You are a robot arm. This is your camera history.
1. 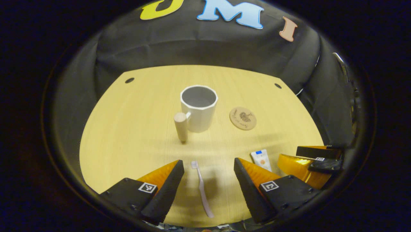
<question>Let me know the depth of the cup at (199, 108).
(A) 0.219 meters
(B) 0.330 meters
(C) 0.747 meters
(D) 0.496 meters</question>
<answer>(A) 0.219 meters</answer>
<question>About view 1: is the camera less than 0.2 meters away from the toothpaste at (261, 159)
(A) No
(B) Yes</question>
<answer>(A) No</answer>
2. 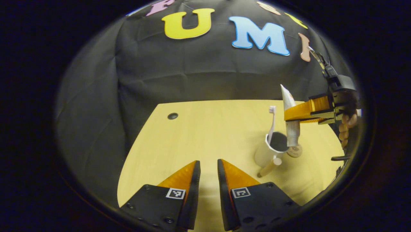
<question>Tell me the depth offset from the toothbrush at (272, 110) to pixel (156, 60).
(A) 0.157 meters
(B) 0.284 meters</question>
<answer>(B) 0.284 meters</answer>
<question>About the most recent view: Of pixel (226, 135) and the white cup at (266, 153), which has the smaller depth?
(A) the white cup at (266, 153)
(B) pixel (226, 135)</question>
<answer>(A) the white cup at (266, 153)</answer>
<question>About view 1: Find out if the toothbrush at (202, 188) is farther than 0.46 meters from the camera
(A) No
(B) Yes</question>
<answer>(A) No</answer>
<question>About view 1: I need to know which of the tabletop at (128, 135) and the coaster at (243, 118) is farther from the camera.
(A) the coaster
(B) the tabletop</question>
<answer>(A) the coaster</answer>
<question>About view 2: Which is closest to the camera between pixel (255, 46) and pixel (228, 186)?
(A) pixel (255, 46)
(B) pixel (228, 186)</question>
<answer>(B) pixel (228, 186)</answer>
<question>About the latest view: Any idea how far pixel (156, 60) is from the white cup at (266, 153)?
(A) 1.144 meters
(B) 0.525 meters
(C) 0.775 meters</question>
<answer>(C) 0.775 meters</answer>
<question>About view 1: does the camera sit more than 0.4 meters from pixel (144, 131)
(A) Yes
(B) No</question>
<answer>(B) No</answer>
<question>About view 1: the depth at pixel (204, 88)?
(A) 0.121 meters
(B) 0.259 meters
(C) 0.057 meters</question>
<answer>(B) 0.259 meters</answer>
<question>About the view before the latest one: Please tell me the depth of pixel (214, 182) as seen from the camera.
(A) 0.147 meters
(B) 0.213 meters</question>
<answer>(B) 0.213 meters</answer>
